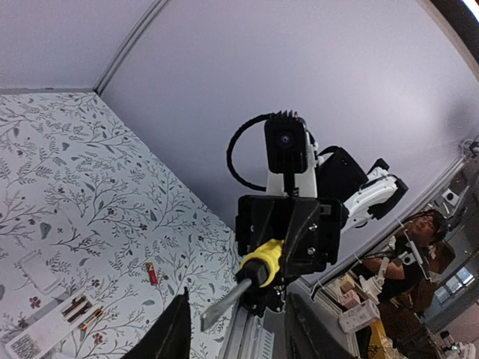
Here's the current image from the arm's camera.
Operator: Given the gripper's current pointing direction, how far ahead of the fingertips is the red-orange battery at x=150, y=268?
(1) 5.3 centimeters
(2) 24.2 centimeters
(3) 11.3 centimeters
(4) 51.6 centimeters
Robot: 2
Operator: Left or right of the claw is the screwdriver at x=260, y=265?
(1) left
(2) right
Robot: 2
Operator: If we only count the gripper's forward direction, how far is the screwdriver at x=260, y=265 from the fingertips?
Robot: 2.6 centimeters
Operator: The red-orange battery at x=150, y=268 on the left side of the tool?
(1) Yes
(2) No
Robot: 1
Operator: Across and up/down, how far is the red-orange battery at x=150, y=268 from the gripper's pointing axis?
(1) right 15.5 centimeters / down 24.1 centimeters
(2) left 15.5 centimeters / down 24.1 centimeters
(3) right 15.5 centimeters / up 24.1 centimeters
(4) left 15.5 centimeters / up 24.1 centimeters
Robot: 2
